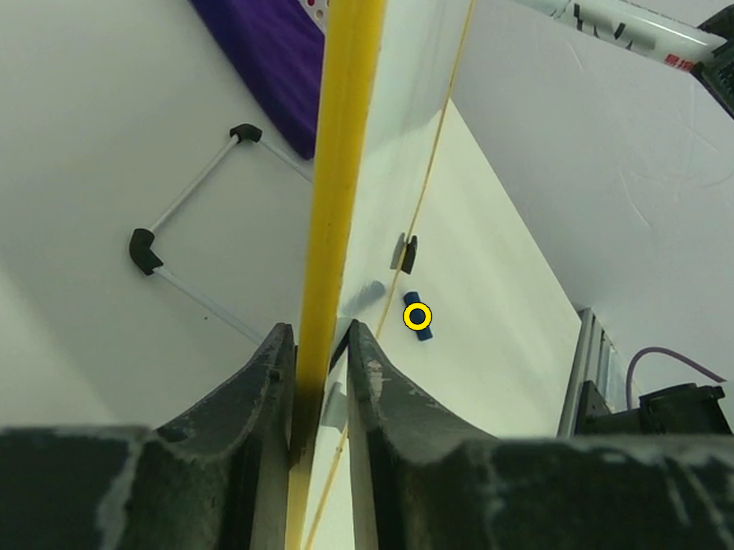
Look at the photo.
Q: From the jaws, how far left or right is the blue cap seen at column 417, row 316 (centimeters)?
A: right 8.0 cm
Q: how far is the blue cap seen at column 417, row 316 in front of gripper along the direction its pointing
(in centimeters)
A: 16.1 cm
